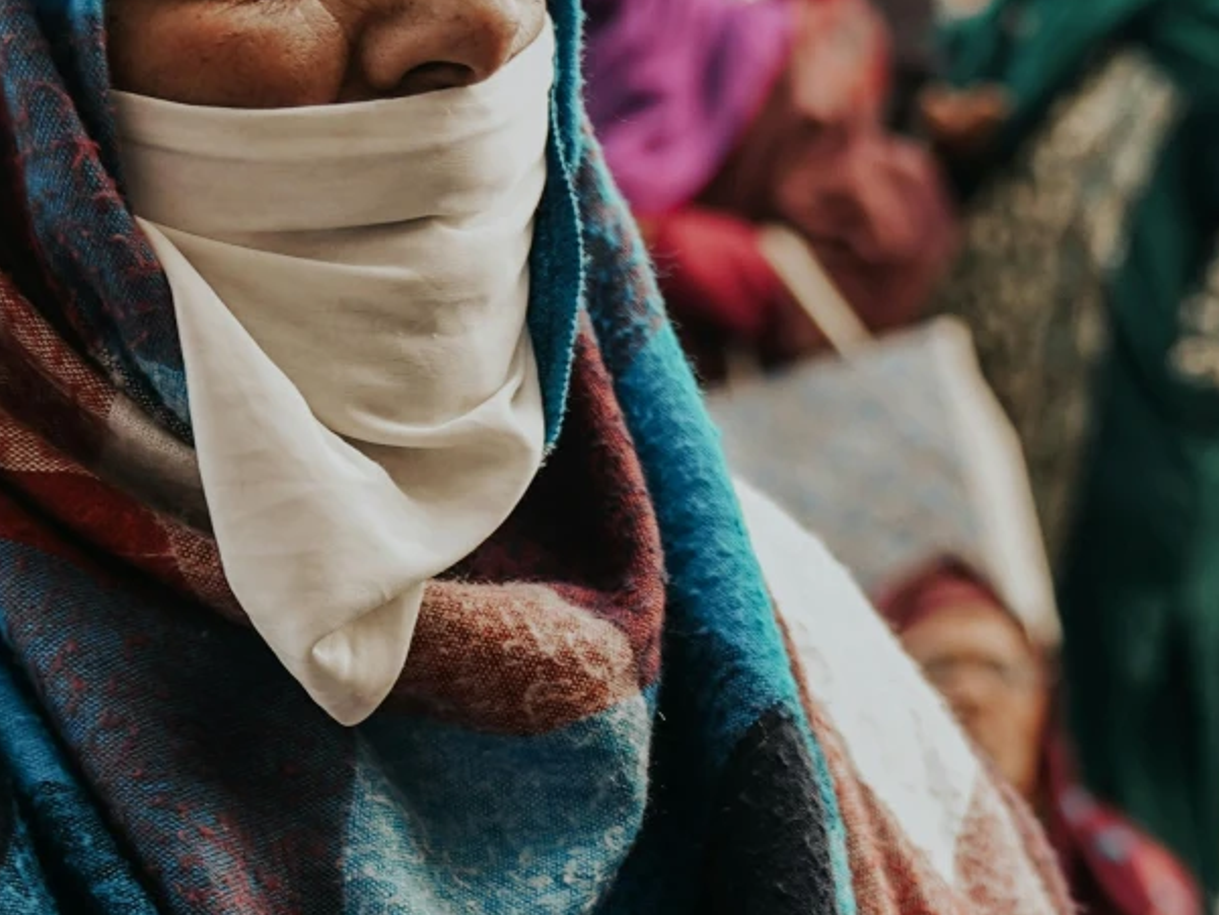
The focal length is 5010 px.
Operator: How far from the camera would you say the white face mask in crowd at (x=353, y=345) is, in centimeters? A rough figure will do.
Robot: approx. 157 cm
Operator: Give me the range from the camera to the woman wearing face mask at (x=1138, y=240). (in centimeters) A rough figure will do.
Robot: approx. 409 cm
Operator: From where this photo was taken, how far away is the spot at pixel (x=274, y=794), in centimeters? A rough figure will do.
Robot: approx. 156 cm
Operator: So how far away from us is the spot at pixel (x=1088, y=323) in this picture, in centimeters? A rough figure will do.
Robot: approx. 410 cm
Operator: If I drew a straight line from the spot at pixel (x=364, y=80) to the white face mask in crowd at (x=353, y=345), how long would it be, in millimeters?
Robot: approx. 86 mm
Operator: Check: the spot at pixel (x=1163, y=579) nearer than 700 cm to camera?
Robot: yes
